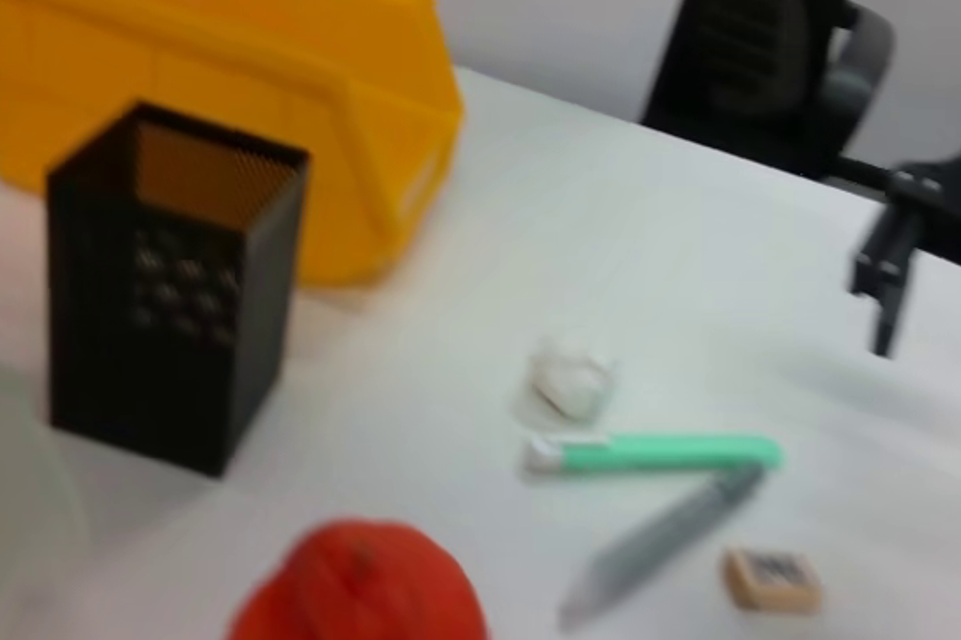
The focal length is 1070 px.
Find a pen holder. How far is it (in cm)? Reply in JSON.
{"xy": [133, 273], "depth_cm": 36.6}
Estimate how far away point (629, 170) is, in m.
0.725
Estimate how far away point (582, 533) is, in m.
0.428
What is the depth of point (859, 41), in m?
1.336
